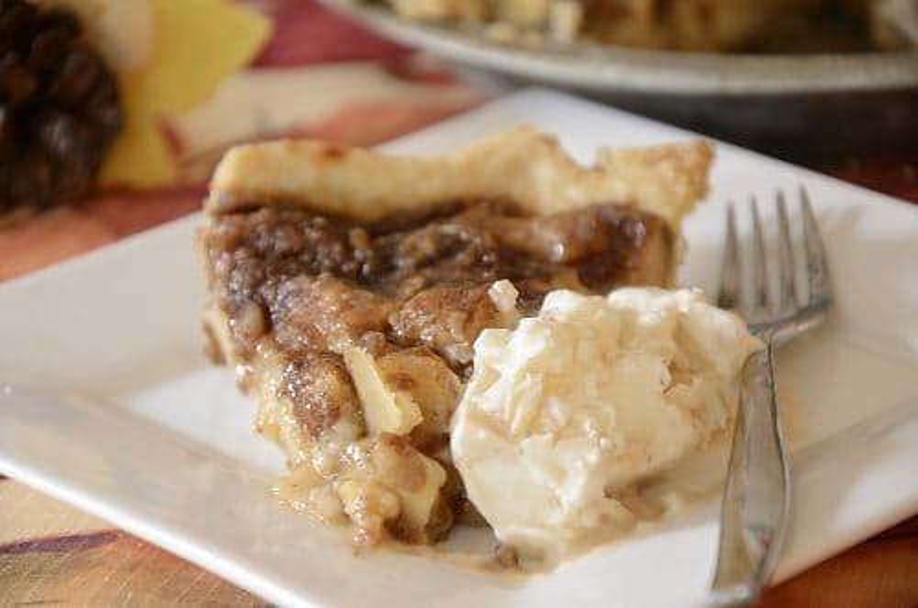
Q1. Judging true size rather than image size, which is larger, the flaky crust edge at (461,179) or the scoop of vanilla ice cream at (592,410)? Tell me briefly.
A1. Going with the flaky crust edge.

Q2. Find which of the scoop of vanilla ice cream at (592,410) and the flaky crust edge at (461,179) lies farther from the camera. Answer in a sentence.
A2. I think the flaky crust edge.

Q3. Width of the pie filling at (393,337) please. Tell me briefly.
A3. Probably around 8.8 cm.

